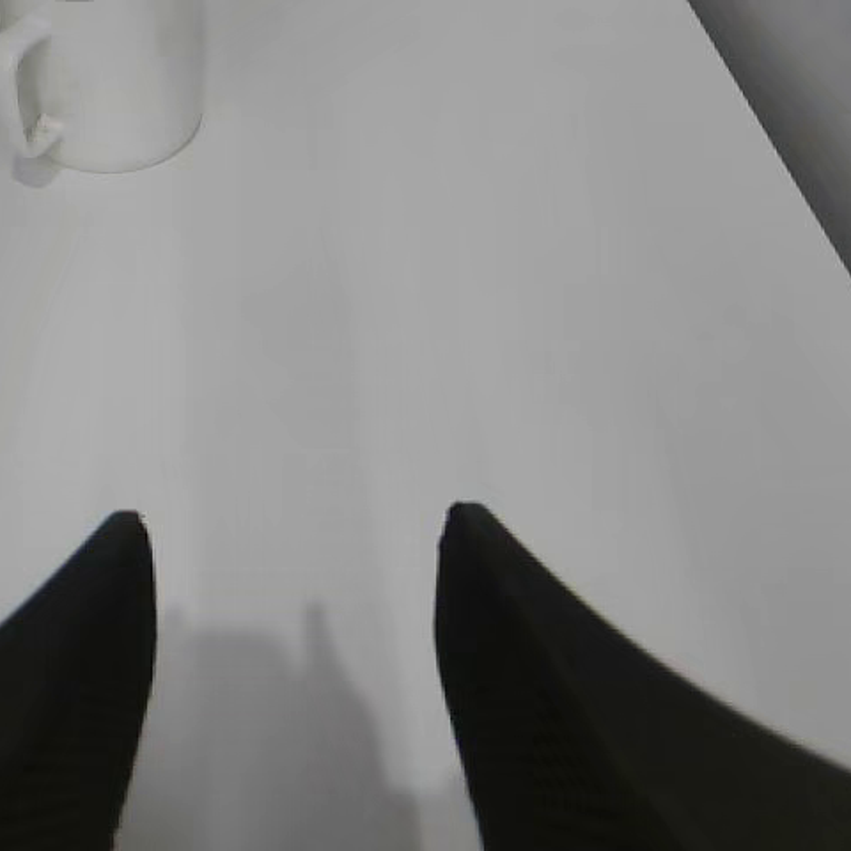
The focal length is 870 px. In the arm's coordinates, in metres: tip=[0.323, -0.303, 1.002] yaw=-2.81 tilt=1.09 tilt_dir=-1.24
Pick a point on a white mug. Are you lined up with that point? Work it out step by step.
White mug: at (103, 82)
Spot straight below the gripper: (291, 844)
Error right in the picture ≈ -0.079 m
Error up in the picture ≈ 0.287 m
Picture right, in the arm's axes = (cos(yaw), sin(yaw)) = (cos(-2.81), sin(-2.81)) = (-0.946, -0.326)
Picture up, in the arm's axes = (-sin(yaw), cos(yaw)) = (0.326, -0.946)
Move = error right * picture right + error up * picture up = -0.079 * (-0.946, -0.326) + 0.287 * (0.326, -0.946) = (0.168, -0.246) m
Goal = tip + move = (0.323, -0.303) + (0.168, -0.246) = (0.491, -0.549) m
Length of the move = sqrt(0.168^2 + (-0.246)^2) = 0.298 m
Lined up (within 0.02 m)? 0.298 >= 0.02, so no
